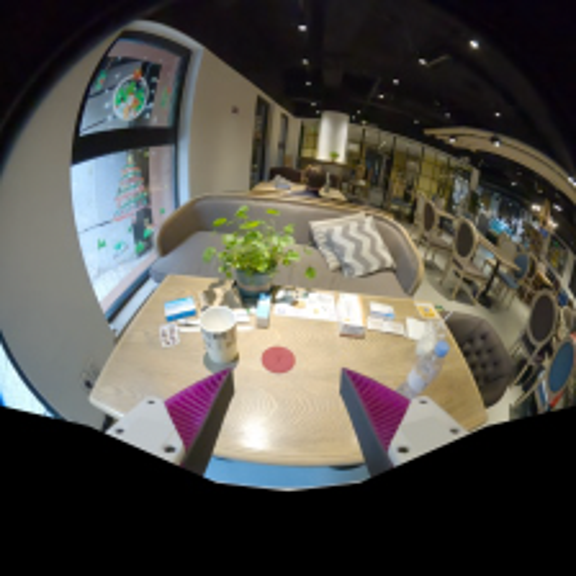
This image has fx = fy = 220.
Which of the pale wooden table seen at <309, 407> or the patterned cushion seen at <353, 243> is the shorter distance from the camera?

pale wooden table

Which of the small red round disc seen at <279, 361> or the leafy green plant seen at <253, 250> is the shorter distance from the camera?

small red round disc

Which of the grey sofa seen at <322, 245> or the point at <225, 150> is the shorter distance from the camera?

grey sofa seen at <322, 245>

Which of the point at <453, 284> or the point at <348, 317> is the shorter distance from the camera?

point at <348, 317>

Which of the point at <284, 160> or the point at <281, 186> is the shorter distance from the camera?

point at <281, 186>

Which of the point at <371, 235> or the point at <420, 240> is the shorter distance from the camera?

point at <371, 235>

